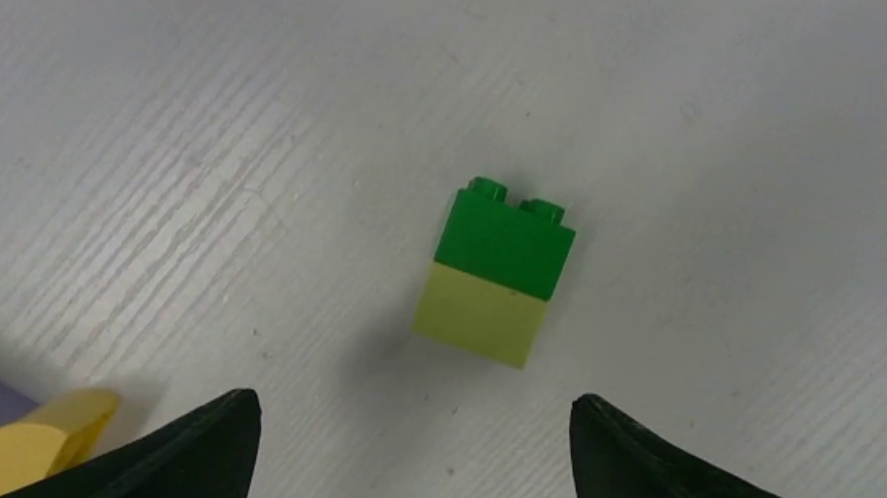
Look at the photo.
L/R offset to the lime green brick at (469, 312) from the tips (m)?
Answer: About 0.014 m right.
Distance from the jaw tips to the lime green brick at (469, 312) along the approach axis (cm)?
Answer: It's 2.3 cm.
